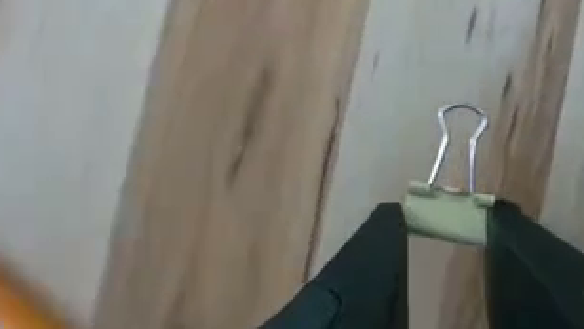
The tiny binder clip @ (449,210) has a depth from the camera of 12 centimetres.
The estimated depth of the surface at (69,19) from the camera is 14 centimetres.
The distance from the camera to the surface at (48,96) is 14 centimetres.
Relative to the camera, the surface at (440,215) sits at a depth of 12 centimetres.
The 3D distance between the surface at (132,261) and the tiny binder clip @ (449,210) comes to 7 centimetres.
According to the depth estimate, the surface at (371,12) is 13 centimetres from the camera.
